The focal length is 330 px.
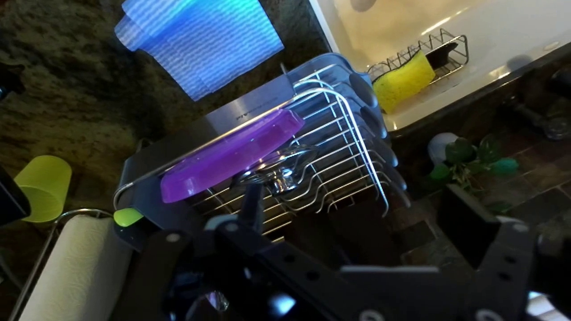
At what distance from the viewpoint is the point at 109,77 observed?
456 mm

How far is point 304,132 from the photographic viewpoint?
522mm

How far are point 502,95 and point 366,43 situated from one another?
286mm

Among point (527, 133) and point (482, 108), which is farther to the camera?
point (527, 133)

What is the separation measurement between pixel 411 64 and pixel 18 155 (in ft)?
2.20

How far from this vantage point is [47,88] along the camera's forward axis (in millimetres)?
450

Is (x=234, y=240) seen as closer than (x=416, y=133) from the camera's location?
Yes

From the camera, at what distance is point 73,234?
570 mm

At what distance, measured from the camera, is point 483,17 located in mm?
711

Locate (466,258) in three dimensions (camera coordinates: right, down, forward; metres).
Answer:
(0.073, 0.040, 0.135)

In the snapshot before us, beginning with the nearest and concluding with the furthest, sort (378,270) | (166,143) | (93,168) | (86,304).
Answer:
1. (378,270)
2. (166,143)
3. (86,304)
4. (93,168)

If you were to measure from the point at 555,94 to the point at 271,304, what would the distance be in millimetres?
768

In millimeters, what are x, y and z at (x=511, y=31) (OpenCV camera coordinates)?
(453, -266, 666)

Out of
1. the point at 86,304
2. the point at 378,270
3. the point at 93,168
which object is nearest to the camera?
the point at 378,270

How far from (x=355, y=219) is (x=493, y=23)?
1.689 feet

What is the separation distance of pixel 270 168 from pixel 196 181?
0.20 meters

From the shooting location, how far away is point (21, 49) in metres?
0.41

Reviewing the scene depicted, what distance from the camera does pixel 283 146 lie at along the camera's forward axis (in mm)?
487

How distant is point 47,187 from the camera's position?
18.25 inches

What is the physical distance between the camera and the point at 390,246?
54.7 cm

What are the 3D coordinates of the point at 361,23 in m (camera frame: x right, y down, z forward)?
(0.154, -0.290, 0.687)

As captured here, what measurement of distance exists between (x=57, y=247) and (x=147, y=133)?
254 mm
